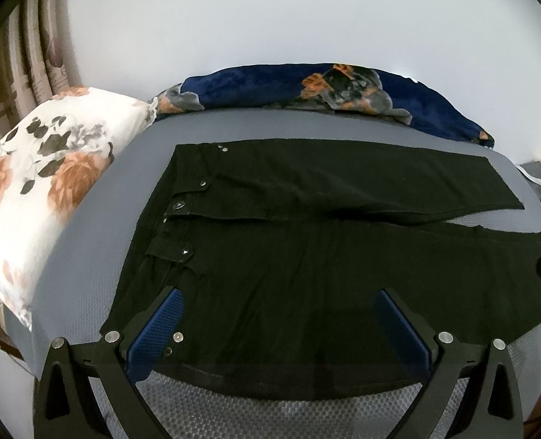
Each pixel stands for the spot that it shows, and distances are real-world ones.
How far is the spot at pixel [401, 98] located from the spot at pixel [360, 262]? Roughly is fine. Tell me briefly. About 0.45 metres.
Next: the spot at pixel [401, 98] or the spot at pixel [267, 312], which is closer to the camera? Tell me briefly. That would be the spot at pixel [267, 312].
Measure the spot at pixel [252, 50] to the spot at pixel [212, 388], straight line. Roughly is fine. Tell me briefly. They're about 0.69 metres apart.
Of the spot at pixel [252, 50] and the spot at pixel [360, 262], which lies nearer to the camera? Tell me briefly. Closer: the spot at pixel [360, 262]
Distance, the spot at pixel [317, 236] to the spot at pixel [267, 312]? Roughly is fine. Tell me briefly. I get 0.10 metres.
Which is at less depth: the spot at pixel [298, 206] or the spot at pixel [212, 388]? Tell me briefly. Looks like the spot at pixel [212, 388].
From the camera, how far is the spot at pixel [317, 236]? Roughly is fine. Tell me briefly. The camera is 0.26 metres from the spot at pixel [317, 236].
